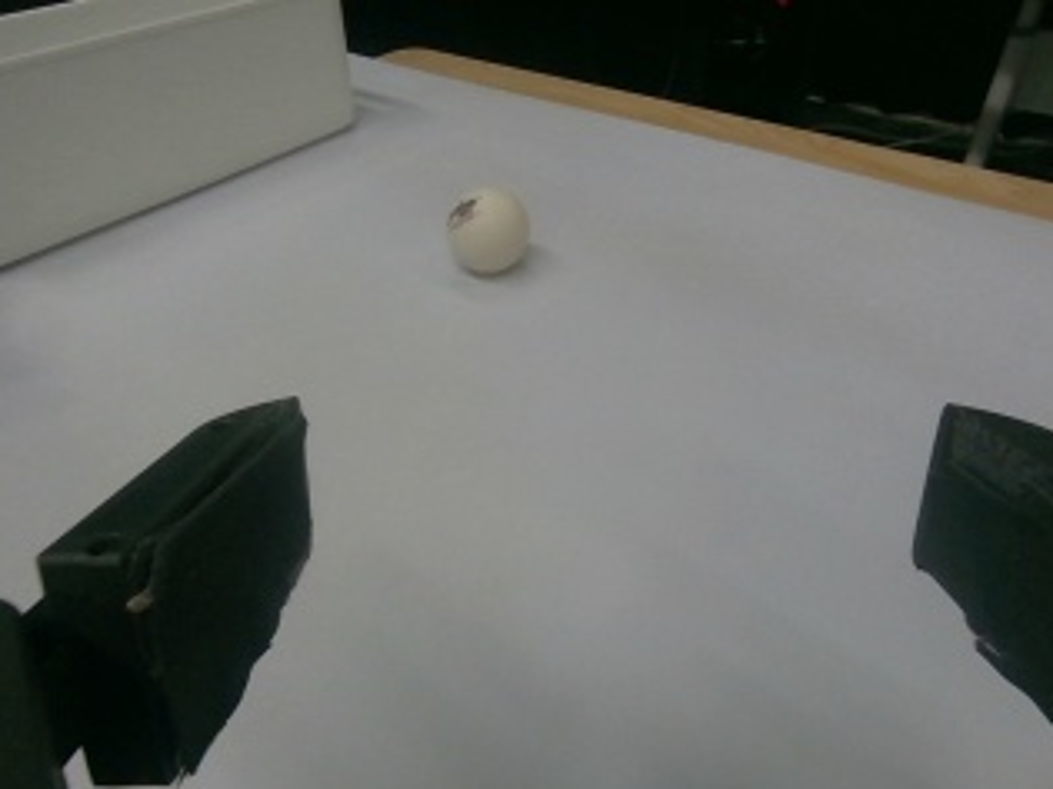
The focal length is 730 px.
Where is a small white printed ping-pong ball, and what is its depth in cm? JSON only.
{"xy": [488, 224], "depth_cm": 33.3}
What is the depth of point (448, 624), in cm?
21.8
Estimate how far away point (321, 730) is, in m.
0.20
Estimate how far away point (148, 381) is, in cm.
30.8
